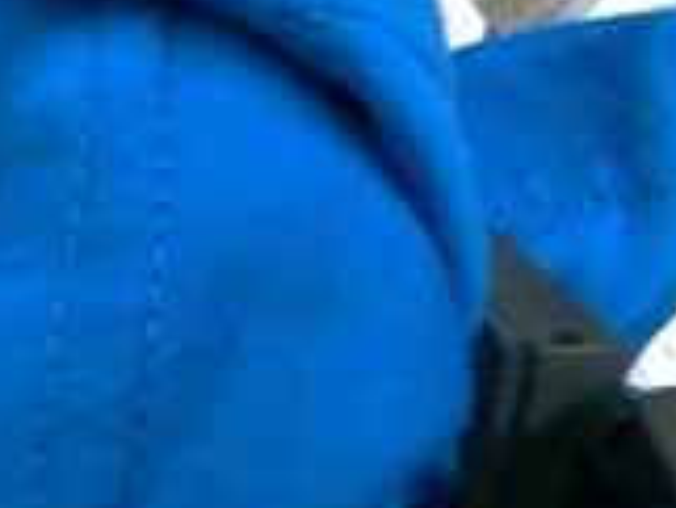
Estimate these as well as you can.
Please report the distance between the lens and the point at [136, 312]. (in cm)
6.7
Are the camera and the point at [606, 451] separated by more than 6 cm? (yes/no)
yes
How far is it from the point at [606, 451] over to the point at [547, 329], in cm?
1.1
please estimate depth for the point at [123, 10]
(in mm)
71
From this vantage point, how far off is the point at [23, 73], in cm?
6.9
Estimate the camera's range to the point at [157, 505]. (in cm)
6.6
